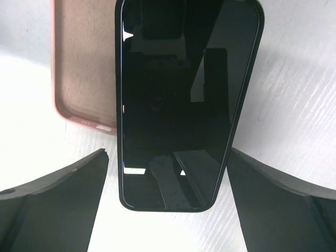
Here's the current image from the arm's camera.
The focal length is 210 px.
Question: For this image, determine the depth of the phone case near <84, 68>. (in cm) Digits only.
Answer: 14

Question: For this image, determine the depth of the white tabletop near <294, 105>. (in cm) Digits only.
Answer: 13

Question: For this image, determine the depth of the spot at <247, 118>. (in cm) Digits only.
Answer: 14

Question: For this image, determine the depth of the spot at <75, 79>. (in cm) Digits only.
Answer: 14

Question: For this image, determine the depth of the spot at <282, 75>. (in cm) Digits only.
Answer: 12

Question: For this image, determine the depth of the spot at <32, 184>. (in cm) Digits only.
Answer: 8

